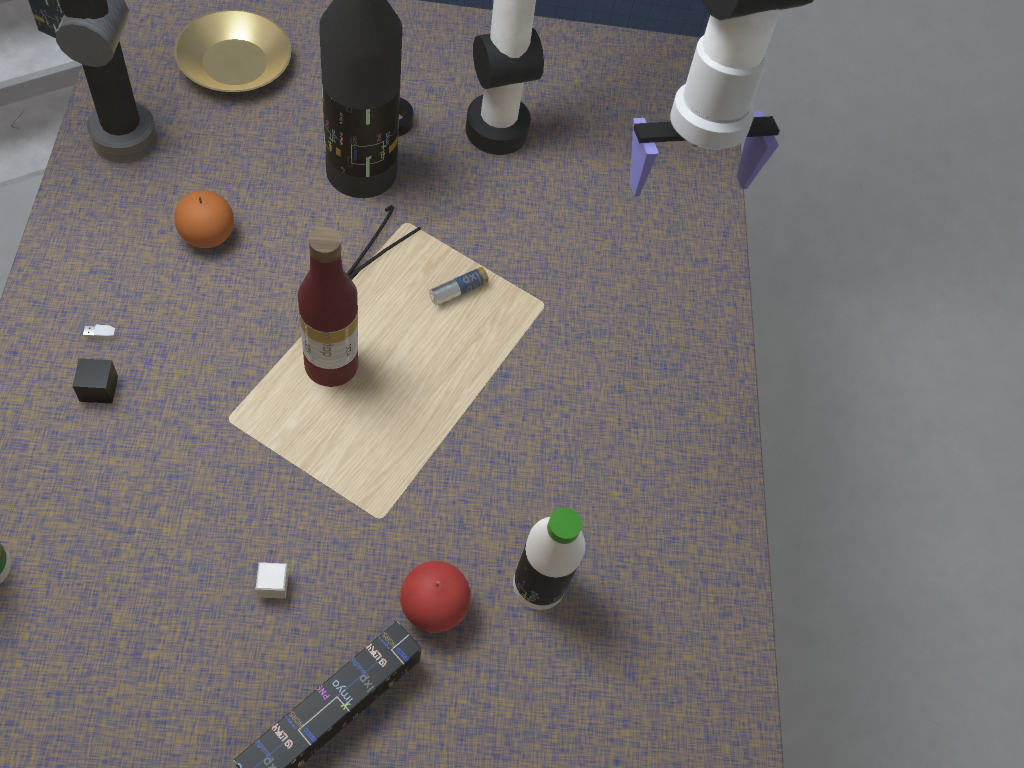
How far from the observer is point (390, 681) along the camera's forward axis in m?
1.024

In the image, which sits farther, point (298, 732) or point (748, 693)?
point (748, 693)

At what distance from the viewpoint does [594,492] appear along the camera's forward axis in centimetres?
117.2

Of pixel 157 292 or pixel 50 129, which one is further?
pixel 50 129

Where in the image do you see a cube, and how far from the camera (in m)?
[272, 580], 1.053 m

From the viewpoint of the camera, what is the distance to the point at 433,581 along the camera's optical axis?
3.395 ft

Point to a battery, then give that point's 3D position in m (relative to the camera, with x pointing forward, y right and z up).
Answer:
[458,286], at (1.257, -0.062, 0.114)

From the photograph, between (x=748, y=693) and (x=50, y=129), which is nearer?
(x=748, y=693)

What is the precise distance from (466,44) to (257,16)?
280mm

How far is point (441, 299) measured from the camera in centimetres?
125.1

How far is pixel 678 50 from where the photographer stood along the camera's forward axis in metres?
1.523

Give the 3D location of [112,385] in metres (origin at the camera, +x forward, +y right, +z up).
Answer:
(1.151, -0.427, -0.002)

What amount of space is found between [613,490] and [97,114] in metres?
0.750

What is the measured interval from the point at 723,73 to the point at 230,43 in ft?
2.754

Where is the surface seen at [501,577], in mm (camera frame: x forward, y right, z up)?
(1112, -11, -200)

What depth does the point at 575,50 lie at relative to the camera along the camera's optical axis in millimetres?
1499

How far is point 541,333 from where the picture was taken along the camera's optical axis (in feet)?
4.146

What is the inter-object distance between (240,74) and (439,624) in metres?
0.783

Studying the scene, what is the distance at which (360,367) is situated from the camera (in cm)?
121.2
